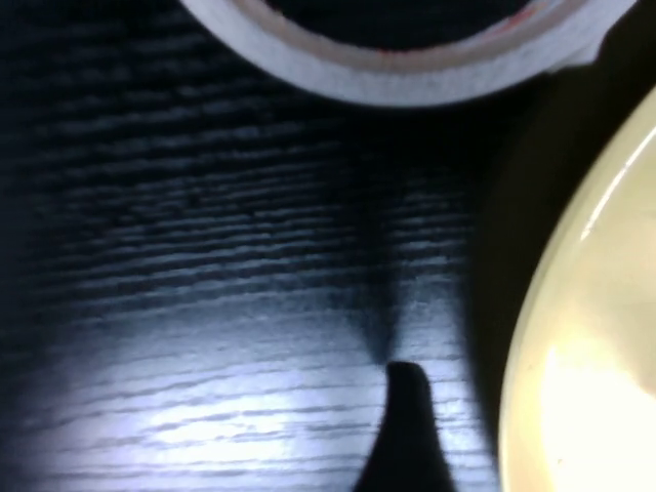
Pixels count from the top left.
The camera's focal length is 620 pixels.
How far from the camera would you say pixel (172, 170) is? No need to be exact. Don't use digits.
One hundred twenty-six millimetres.
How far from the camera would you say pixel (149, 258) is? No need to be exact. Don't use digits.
One hundred thirty-one millimetres.
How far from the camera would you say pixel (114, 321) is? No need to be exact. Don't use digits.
One hundred thirty-five millimetres.
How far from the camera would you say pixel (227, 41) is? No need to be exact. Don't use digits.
One hundred three millimetres.
